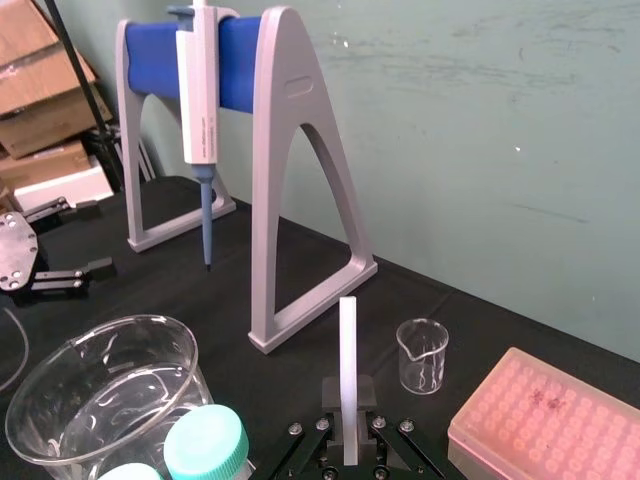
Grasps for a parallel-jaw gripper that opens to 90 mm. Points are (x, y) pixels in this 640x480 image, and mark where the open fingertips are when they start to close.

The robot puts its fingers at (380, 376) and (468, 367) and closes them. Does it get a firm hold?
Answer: Yes

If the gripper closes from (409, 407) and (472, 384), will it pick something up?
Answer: No

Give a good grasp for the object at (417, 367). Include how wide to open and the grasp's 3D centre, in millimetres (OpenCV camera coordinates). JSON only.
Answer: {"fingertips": [[383, 356], [459, 365]], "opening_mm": 61, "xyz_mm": [79, 94, 320]}

